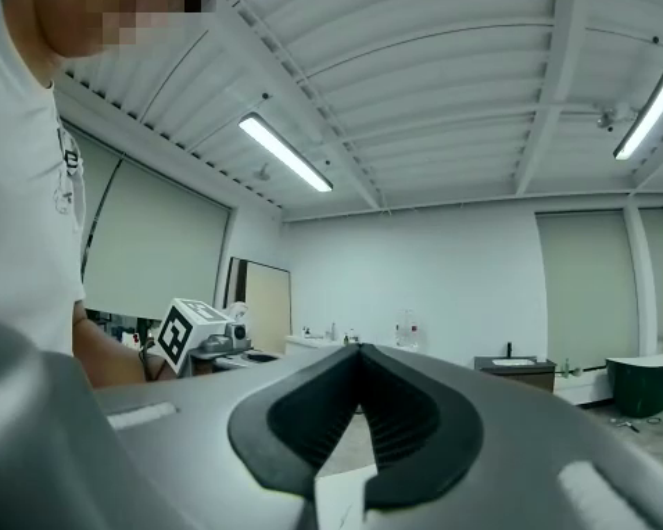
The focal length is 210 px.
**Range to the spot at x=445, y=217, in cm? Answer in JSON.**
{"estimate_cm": 263.9}

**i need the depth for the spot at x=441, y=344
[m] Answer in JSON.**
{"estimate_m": 2.372}

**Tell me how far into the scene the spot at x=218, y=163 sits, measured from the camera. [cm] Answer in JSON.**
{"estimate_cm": 267.9}

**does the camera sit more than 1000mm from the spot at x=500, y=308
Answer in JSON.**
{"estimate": true}

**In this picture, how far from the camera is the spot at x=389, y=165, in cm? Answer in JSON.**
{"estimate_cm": 229.3}

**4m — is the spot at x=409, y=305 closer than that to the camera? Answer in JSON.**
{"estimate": true}

